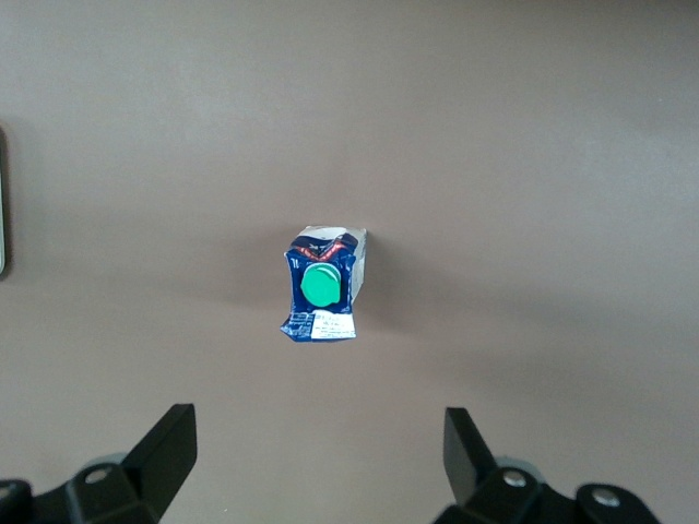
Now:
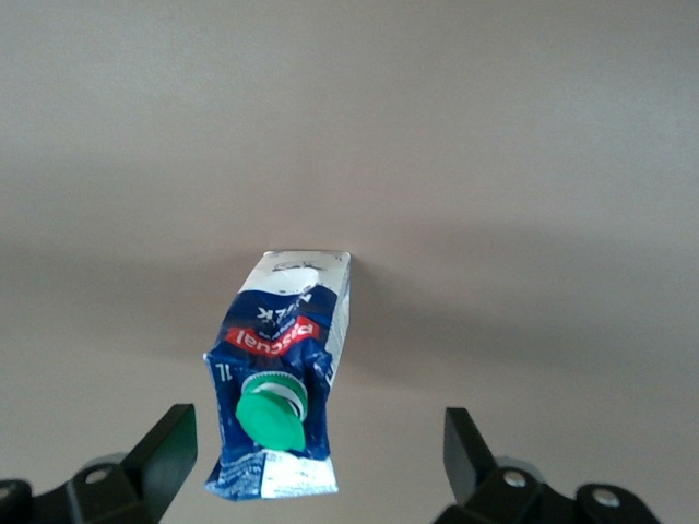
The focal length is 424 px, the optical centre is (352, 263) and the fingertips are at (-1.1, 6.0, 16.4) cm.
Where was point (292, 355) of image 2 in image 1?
[332, 258]
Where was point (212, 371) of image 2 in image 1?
[288, 262]
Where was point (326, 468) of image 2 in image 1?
[349, 319]
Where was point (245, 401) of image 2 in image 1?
[307, 276]
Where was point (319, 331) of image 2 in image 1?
[348, 247]
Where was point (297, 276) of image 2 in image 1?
[332, 230]
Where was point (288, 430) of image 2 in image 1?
[331, 290]
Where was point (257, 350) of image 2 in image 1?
[311, 258]
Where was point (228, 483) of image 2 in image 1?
[294, 326]
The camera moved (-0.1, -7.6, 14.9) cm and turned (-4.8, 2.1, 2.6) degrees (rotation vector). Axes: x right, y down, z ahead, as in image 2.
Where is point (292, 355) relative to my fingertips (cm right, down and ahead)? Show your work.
Match in image 1: (332, 258)
Lens distortion: small
Without the rotation = (332, 258) rotated by (4.8, -2.1, -2.6) degrees = (315, 224)
Parallax in y = 224 − 355 = -131 px
Pixels from centre = 224 − 263 = -39 px
Depth = (focal length × move down − pixels from centre × move ahead) / parallax = (424 × (-7.6) − (-39) × 14.9) / (-131) = (-3222.4 − (-581.1)) / (-131) = -2641.3 / (-131) = 20.2 cm
Right of the camera = (x − centre x) × depth / focal length = (292 − 352) × 20.2 / 424 = -2.9 cm
Down from the camera = (y − centre y) × depth / focal length = (355 − 263) × 20.2 / 424 = 4.4 cm
From the fingertips = (right, down, depth) − fingertips = (-2.9, 4.4, 20.2) − (-1.1, 6.0, 16.4) = (-1.8, -1.6, 3.8) cm
Between the fingers? no
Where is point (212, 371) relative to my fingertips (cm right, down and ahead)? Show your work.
Match in image 1: (288, 262)
Lens distortion: small
Without the rotation = (288, 262) rotated by (4.8, -2.1, -2.6) degrees = (271, 230)
Parallax in y = 230 − 371 = -141 px
Pixels from centre = 230 − 263 = -33 px
Depth = (focal length × move down − pixels from centre × move ahead) / parallax = (424 × (-7.6) − (-33) × 14.9) / (-141) = (-3222.4 − (-491.7)) / (-141) = -2730.7 / (-141) = 19.4 cm
Right of the camera = (x − centre x) × depth / focal length = (212 − 352) × 19.4 / 424 = -6.4 cm
Down from the camera = (y − centre y) × depth / focal length = (371 − 263) × 19.4 / 424 = 4.9 cm
From the fingertips = (right, down, depth) − fingertips = (-6.4, 4.9, 19.4) − (-1.1, 6.0, 16.4) = (-5.3, -1.1, 3.0) cm
Between the fingers? no
